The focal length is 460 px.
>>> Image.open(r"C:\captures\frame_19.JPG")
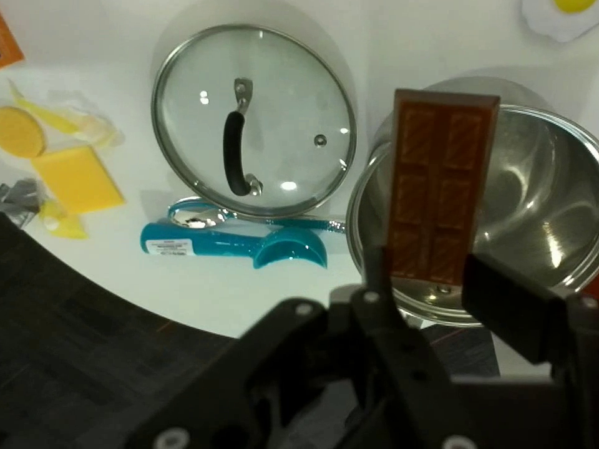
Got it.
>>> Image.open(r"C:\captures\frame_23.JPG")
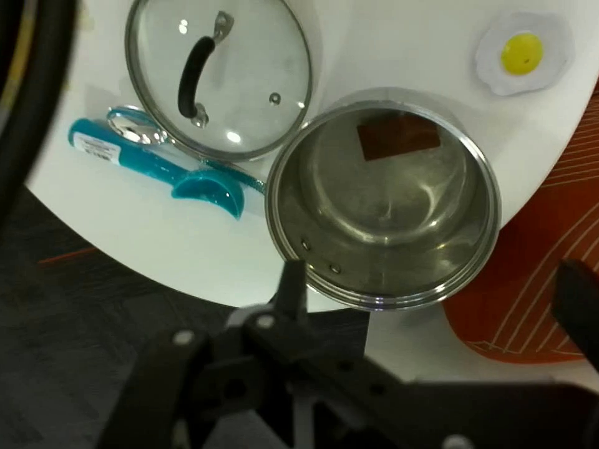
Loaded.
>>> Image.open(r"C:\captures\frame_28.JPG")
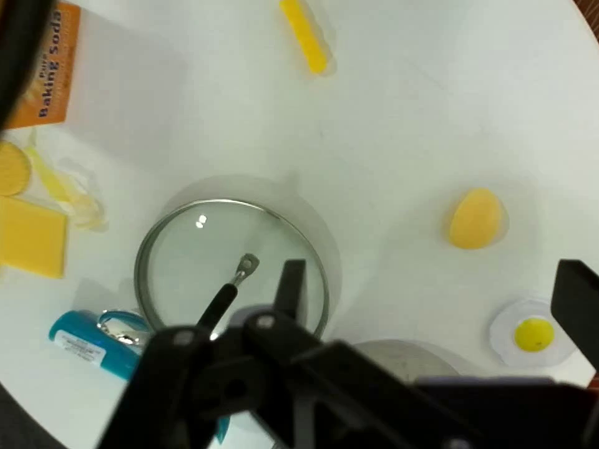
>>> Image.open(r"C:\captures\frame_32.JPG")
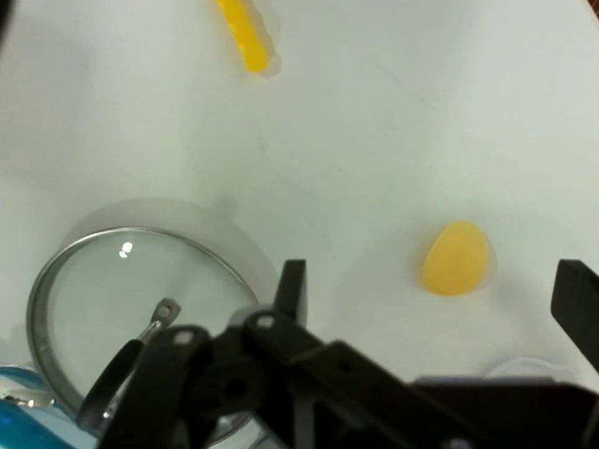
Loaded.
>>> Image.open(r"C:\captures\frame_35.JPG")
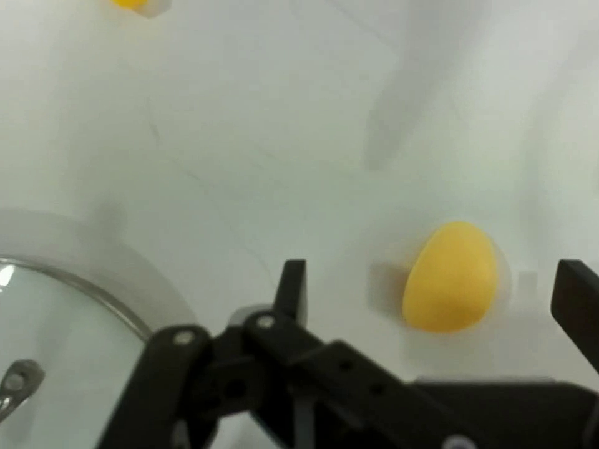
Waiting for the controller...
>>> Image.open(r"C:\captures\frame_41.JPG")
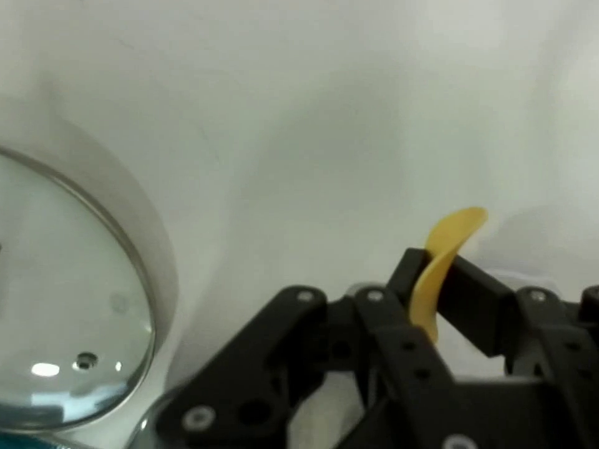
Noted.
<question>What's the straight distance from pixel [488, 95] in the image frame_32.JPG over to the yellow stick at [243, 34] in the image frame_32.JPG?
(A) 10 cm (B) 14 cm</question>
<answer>B</answer>
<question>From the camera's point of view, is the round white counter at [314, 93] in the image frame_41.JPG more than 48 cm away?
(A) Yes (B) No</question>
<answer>B</answer>
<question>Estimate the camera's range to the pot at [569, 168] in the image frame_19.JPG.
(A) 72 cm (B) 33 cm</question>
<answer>B</answer>
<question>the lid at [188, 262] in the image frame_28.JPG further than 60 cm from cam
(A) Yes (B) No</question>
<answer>B</answer>
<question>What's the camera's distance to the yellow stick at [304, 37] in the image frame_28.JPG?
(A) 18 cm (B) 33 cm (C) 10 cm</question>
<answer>B</answer>
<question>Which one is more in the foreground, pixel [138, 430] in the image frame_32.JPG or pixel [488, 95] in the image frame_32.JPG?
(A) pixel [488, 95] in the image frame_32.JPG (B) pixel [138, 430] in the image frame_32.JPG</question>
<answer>B</answer>
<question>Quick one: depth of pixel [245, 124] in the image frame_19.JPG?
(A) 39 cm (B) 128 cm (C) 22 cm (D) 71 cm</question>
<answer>A</answer>
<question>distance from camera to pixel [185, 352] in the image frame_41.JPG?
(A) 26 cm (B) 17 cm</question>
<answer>A</answer>
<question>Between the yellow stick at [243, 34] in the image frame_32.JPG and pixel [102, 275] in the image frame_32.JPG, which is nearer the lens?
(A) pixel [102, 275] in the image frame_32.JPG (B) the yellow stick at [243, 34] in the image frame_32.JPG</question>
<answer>B</answer>
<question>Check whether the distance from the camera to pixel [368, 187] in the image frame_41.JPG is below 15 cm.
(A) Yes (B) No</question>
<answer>B</answer>
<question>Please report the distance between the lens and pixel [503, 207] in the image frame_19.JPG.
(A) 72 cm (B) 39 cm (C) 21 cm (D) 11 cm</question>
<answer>B</answer>
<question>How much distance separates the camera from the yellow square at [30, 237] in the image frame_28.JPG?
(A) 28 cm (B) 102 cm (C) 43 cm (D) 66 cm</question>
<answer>C</answer>
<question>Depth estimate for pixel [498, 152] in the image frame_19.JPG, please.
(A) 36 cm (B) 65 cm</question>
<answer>A</answer>
